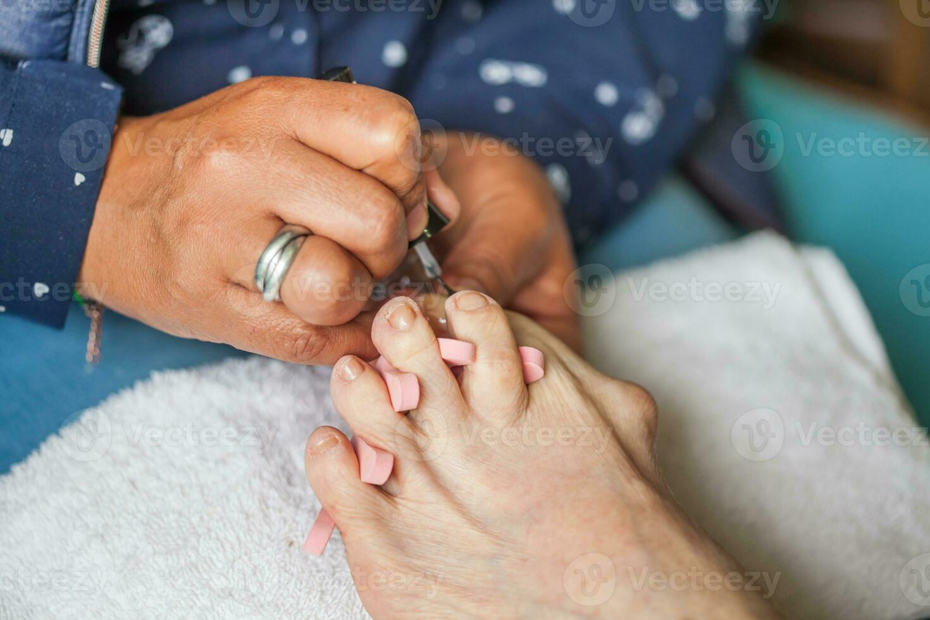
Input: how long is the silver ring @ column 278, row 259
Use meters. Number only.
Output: 0.021
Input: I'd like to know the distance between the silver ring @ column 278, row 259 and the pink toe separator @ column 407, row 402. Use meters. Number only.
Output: 0.053
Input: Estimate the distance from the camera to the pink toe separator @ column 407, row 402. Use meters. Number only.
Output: 0.285
